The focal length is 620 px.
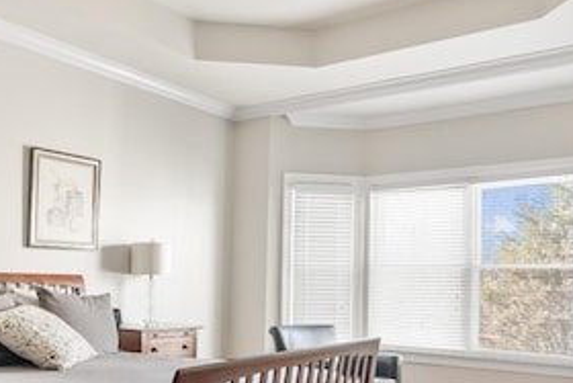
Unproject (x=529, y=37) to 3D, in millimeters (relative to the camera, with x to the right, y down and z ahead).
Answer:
(1550, -957, 4243)

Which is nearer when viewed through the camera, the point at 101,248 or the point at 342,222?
the point at 101,248

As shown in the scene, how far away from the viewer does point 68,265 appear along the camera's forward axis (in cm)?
433

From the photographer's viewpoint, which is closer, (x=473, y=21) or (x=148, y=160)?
(x=473, y=21)

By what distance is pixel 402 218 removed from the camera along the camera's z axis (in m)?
5.71

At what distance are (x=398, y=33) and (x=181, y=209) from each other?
87.6 inches

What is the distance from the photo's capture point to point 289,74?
492cm

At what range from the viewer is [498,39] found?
4272mm

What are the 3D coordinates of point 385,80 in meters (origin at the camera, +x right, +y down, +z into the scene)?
(0.77, -0.84, 5.10)

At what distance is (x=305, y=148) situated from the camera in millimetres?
5860

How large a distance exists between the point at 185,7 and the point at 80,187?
1.43m

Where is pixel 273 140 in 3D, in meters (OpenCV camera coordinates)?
(-0.13, -0.44, 5.76)

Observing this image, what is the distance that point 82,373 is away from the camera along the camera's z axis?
296cm

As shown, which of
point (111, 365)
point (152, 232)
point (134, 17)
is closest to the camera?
point (111, 365)

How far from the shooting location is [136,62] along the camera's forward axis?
15.4 ft

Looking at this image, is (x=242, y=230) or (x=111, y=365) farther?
(x=242, y=230)

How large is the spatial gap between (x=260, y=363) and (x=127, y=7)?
271 centimetres

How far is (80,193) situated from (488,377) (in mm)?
3521

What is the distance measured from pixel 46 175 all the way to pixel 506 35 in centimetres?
315

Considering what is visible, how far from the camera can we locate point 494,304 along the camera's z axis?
5175 millimetres

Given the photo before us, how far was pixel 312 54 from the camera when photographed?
189 inches

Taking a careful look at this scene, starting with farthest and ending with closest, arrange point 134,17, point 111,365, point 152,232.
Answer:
point 152,232
point 134,17
point 111,365

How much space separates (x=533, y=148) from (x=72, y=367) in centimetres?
389
